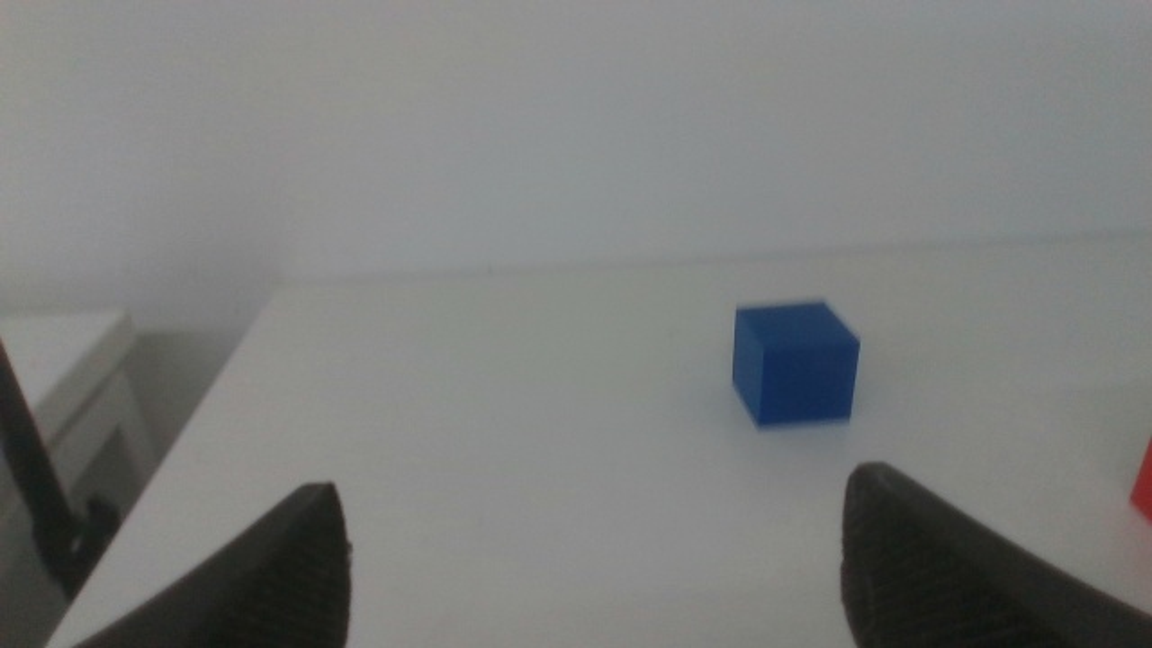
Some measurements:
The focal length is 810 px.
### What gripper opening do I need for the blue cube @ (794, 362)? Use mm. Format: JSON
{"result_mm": 67}

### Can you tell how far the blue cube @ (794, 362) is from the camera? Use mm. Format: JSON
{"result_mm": 424}

